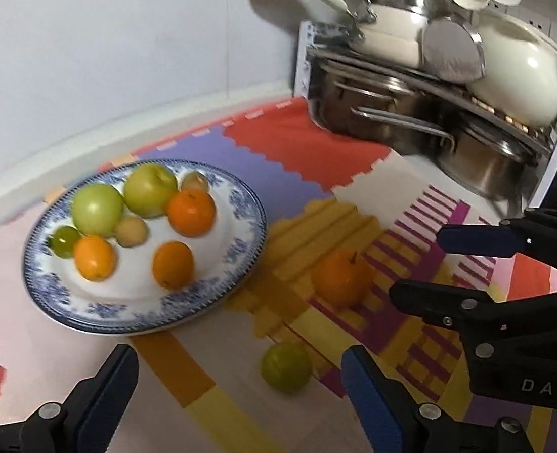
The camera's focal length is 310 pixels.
Operator: Estimate the true distance between the surface at <172, 319> and the surface at <241, 166>.
A) 220 mm
B) 69 mm
C) 101 mm
D) 149 mm
Robot: A
Operator: Depth estimate for the surface at <219, 403>, please.
A) 72 mm
B) 154 mm
C) 34 mm
Robot: B
Operator: From the camera's viewpoint, is the surface at <295, 282> closer in than the surface at <169, 11>?
A) No
B) Yes
Robot: B
Operator: the depth at the surface at <241, 166>?
A) 149 mm
B) 96 mm
C) 231 mm
D) 359 mm
Robot: D
Operator: Camera-wise, the surface at <149, 317> or the surface at <127, 269>, which is closer?
A) the surface at <127, 269>
B) the surface at <149, 317>
Robot: B
Operator: Estimate depth: the surface at <172, 319>.
A) 398 mm
B) 1924 mm
C) 875 mm
D) 181 mm
Robot: D
Operator: Now find how far the surface at <149, 317> is from the surface at <169, 11>.
A) 191 mm
B) 334 mm
Robot: B
